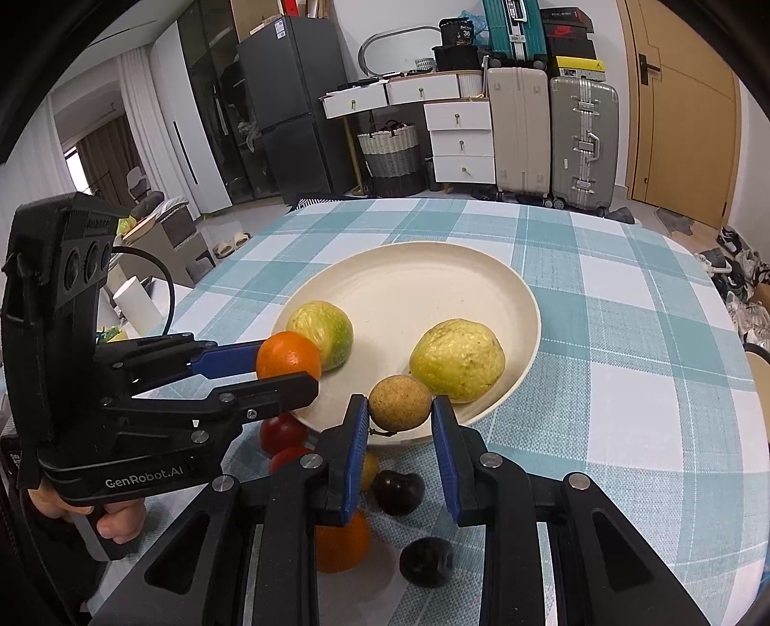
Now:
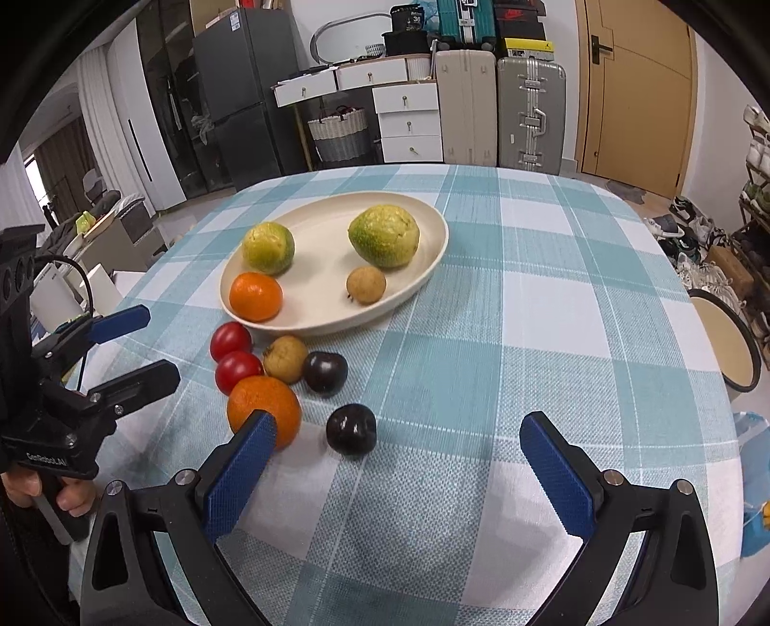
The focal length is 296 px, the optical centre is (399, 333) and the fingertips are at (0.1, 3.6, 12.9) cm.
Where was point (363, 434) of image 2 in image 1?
[441, 573]
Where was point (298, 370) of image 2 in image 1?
[367, 485]
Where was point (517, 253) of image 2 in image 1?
[603, 336]
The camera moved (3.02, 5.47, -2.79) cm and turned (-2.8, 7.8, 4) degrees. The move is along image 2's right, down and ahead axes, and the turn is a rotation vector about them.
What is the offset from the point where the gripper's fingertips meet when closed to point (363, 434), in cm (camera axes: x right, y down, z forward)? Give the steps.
Same point in image 1: (441, 573)
Lens distortion: too large to triangulate
Depth ≈ 13.7 cm
Right of the camera ≈ -1.7 cm
Down from the camera ≈ 4.9 cm
Offset = (right, down, depth) - fingertips = (-1.7, 4.9, 13.7) - (0.1, 3.6, 12.9) = (-1.8, 1.3, 0.8) cm
Is that point where the fingertips would close? maybe
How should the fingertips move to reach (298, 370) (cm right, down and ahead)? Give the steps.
Same point in image 1: (367, 485)
Lens distortion: too large to triangulate
Depth ≈ 17.1 cm
Right of the camera ≈ -6.1 cm
Down from the camera ≈ 2.2 cm
Offset = (right, down, depth) - fingertips = (-6.1, 2.2, 17.1) - (0.1, 3.6, 12.9) = (-6.2, -1.4, 4.2) cm
Is that point where the fingertips would close? no
